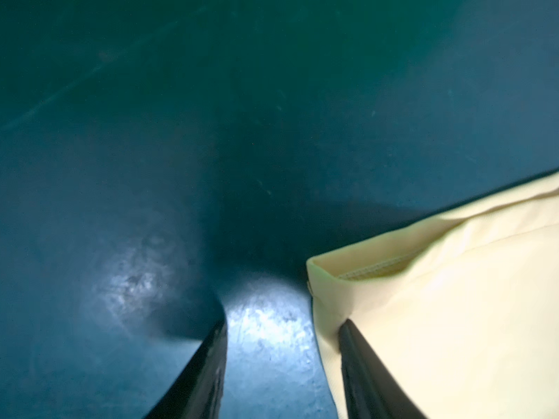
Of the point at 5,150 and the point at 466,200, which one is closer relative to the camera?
the point at 5,150

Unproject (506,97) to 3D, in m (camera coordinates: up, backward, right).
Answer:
(0.042, -0.093, 0.092)

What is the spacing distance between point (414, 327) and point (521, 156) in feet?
0.28

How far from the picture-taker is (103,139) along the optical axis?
0.240ft

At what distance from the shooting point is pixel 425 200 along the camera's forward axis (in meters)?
0.10

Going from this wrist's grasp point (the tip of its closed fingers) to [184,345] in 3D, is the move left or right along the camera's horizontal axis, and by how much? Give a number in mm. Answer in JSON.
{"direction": "left", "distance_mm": 38}

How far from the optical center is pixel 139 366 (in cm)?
9.5

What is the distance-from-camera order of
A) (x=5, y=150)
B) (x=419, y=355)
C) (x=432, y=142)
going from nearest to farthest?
(x=5, y=150)
(x=432, y=142)
(x=419, y=355)

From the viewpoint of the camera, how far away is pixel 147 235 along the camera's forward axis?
0.08 metres

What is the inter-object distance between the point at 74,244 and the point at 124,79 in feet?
0.17

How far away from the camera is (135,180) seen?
0.255ft

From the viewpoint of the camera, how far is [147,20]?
0.219ft

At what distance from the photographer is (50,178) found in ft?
0.24

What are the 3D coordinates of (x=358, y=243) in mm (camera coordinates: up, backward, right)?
(-13, -98, 33)

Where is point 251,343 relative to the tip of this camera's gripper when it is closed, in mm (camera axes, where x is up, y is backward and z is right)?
(-5, -6, -12)

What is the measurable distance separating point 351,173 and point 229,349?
0.276 feet

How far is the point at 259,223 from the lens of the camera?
0.09 meters

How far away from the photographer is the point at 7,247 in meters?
0.08

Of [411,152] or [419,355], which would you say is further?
[419,355]

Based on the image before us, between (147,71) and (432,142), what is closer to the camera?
(147,71)

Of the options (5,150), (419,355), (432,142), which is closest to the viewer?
(5,150)

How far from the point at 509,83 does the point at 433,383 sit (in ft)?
0.45

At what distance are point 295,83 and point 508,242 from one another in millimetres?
122

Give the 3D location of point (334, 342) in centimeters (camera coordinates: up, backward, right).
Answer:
(-5.4, -10.5, 2.4)

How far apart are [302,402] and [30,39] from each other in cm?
16.1

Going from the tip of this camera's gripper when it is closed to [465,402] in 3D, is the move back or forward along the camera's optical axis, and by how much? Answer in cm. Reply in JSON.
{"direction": "forward", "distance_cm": 4.0}

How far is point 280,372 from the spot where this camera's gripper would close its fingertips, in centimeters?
2.4
